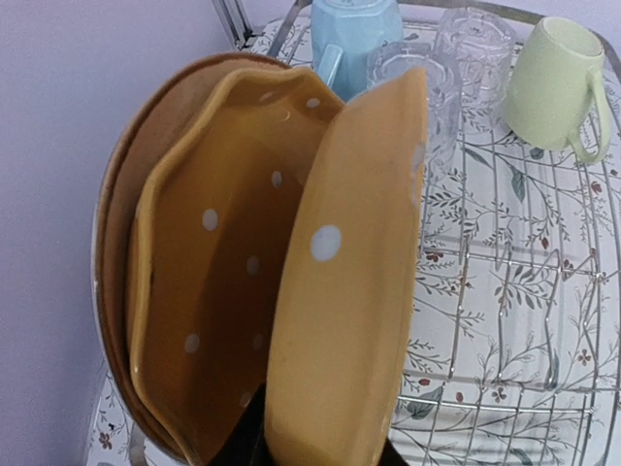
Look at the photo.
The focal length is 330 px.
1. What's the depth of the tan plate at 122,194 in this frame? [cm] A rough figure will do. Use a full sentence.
Along the camera's viewing axis, the tan plate at 122,194 is 8 cm out.
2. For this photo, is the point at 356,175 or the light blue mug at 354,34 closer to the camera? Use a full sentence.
In the comparison between the point at 356,175 and the light blue mug at 354,34, the closer to the camera is the point at 356,175.
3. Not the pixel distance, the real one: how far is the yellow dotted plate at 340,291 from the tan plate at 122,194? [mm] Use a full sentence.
The vector from the yellow dotted plate at 340,291 to the tan plate at 122,194 has a length of 59 mm.
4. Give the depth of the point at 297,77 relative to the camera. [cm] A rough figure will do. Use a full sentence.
Relative to the camera, the point at 297,77 sits at a depth of 13 cm.
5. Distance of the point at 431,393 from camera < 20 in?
Yes
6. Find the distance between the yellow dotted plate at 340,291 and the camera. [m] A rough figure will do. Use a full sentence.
Looking through the camera, the yellow dotted plate at 340,291 is about 0.07 m away.
